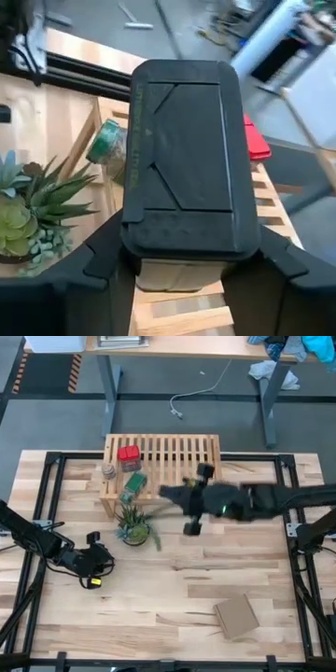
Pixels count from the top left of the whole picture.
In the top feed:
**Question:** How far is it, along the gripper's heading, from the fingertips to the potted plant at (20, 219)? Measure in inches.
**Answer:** The potted plant at (20, 219): 7.2in.

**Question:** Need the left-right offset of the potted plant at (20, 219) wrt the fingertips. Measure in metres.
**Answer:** It's 0.142m to the left.

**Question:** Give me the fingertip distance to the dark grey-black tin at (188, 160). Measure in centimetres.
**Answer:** Approximately 4.0cm.

